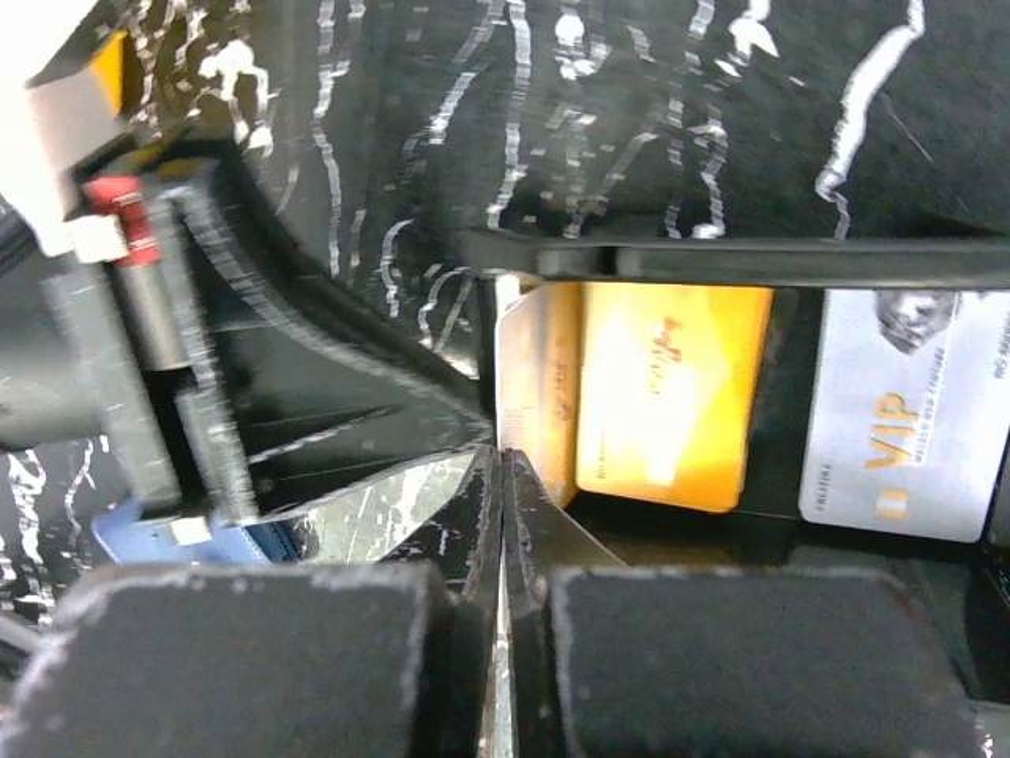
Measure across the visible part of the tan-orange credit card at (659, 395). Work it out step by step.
Real size ≈ 5.6 cm
Opposite edges: (581, 392), (751, 400)
Size in pixels = √((751 - 581)² + (400 - 392)²) = 170 px
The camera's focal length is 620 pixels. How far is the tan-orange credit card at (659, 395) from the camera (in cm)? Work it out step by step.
Distance = focal length · real size / size in pixels = 620 · 5.6 / 170 = 20.4 cm
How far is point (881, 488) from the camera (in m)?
0.205
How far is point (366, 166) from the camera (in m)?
0.238
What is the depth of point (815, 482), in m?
0.213
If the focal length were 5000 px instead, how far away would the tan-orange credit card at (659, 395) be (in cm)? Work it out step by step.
Distance = focal length · real size / size in pixels = 5000 · 5.6 / 170 = 164.7 cm
